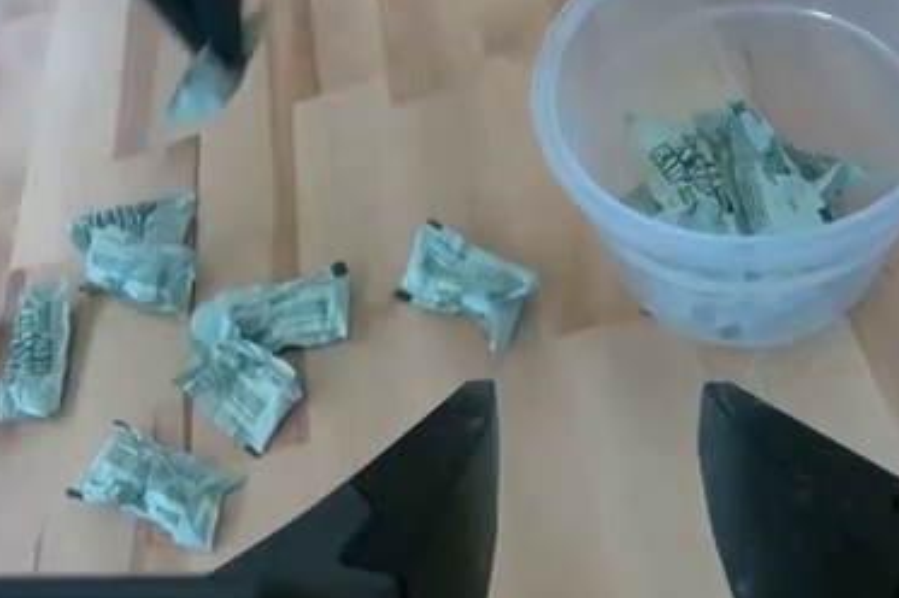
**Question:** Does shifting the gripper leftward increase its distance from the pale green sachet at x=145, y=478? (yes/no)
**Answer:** No.

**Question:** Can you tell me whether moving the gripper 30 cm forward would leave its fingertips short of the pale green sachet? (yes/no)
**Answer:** No.

